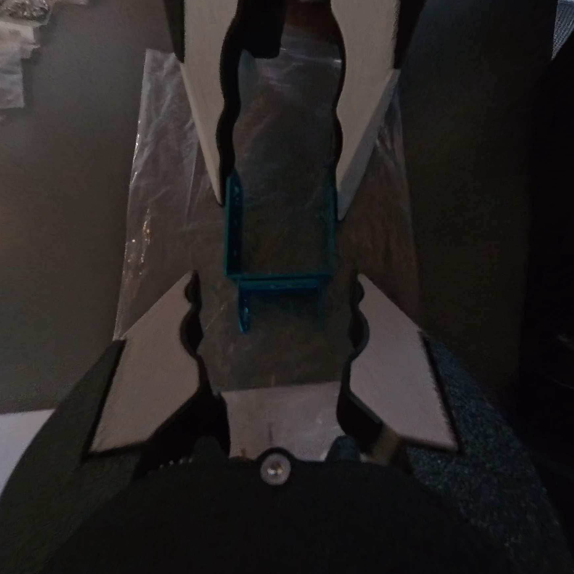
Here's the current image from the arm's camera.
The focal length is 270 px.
Operator: How much distance separates the camera from the spot at pixel (119, 115)? In cm, please. Tell me briefly.
Robot: 18 cm or so.
Operator: For the blue metal bracket at (280, 281) and the spot at pixel (161, 390), which is farther from the camera? Tell me briefly.
Robot: I'd go with the blue metal bracket at (280, 281).
Operator: By how much does the camera's distance to the spot at pixel (137, 121) exceed its distance to the spot at pixel (461, 326)? In cm, please. Tell me briefly.
Robot: Around 3 cm, I think.
Operator: For the log: distance between the spot at pixel (218, 379) and the blue metal bracket at (280, 281)? In cm, please. Tell me briefly.
Robot: I'd say 6 cm.
Operator: Quick one: depth of the spot at pixel (510, 315)? In cm, please. Tell me briefly.
Robot: It's roughly 15 cm from the lens.
Operator: Estimate how far from the lens the spot at pixel (218, 379) is. In cm, please. Tell me briefly.
Robot: The camera is 14 cm from the spot at pixel (218, 379).
